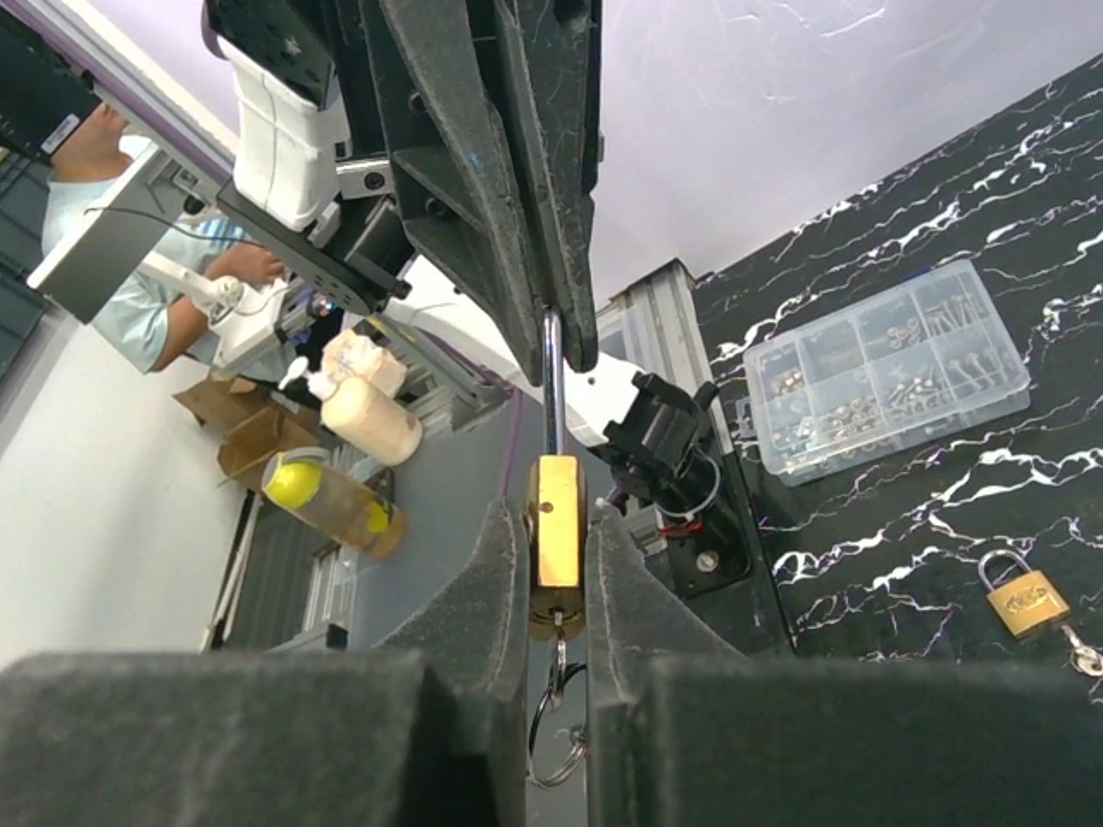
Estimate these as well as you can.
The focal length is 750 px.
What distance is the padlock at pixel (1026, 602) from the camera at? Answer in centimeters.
Approx. 46.9 cm
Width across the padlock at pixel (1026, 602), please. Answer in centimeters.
Approx. 3.7 cm
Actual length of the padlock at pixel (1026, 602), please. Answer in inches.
Approx. 2.4 in
